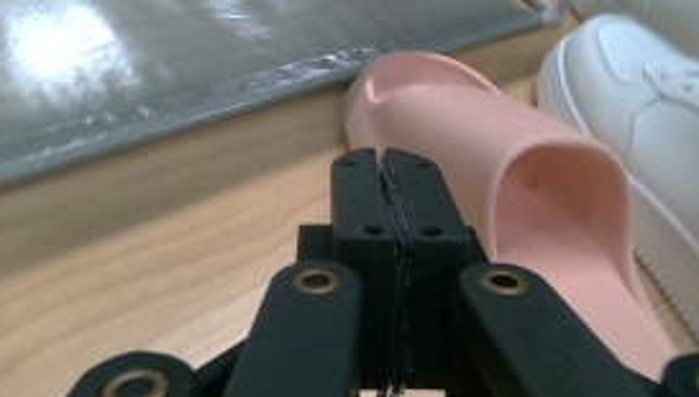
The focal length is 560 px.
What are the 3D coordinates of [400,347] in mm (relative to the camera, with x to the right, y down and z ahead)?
(8, 23, 85)

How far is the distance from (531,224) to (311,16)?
0.21 m

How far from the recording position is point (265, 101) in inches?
12.31

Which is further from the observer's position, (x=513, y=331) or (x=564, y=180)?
(x=564, y=180)

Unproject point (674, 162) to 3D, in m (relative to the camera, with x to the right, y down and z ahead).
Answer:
(0.169, -0.019, 0.290)

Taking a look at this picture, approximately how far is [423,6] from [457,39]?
46 mm

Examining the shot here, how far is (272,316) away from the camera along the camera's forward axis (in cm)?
6.9

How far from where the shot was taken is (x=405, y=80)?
1.026 feet

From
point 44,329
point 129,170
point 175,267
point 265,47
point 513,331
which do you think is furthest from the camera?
point 265,47

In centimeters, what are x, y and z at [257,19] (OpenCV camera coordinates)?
(-6.1, -11.8, 36.7)

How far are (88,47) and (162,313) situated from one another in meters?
0.17

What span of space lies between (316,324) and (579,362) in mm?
30

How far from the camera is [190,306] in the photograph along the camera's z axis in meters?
0.23

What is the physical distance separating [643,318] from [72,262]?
249 millimetres

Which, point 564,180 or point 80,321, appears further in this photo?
point 564,180

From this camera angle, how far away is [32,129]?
26.4 centimetres

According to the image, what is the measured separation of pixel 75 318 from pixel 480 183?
0.551 feet

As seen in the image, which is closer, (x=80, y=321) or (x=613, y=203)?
(x=80, y=321)

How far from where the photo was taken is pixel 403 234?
8.6cm

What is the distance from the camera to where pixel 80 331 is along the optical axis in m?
0.21

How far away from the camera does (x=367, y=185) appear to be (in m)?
0.10

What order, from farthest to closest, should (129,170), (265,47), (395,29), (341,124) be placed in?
(395,29)
(265,47)
(341,124)
(129,170)

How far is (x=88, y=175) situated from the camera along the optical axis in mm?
258
